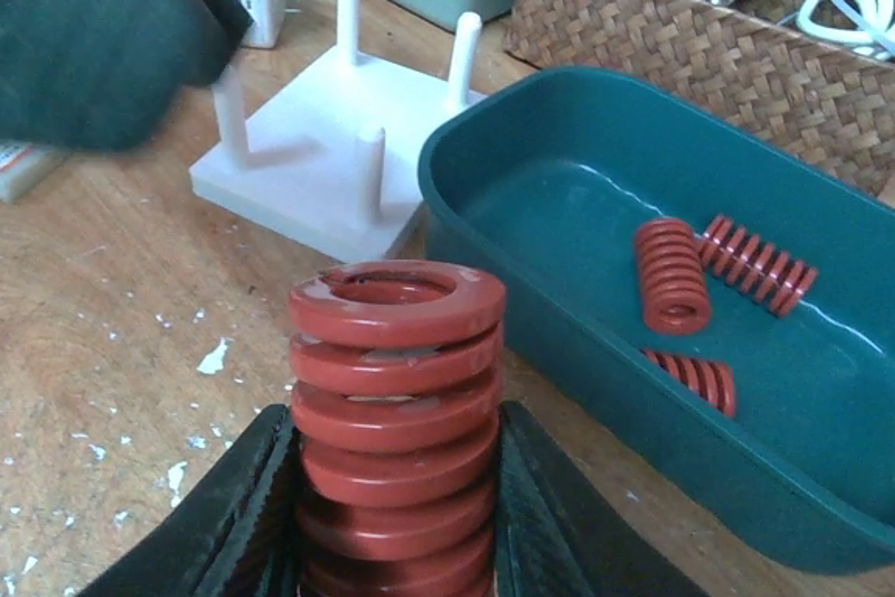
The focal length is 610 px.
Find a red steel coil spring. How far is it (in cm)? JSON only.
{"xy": [751, 265], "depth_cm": 29.6}
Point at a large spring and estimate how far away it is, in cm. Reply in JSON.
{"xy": [395, 344], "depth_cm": 7.2}
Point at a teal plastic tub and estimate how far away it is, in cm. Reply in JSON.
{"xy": [541, 181], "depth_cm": 35.7}
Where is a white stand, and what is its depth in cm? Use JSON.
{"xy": [320, 168], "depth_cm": 33.5}
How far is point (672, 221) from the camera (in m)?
0.30
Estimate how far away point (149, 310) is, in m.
0.28
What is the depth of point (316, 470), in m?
0.07
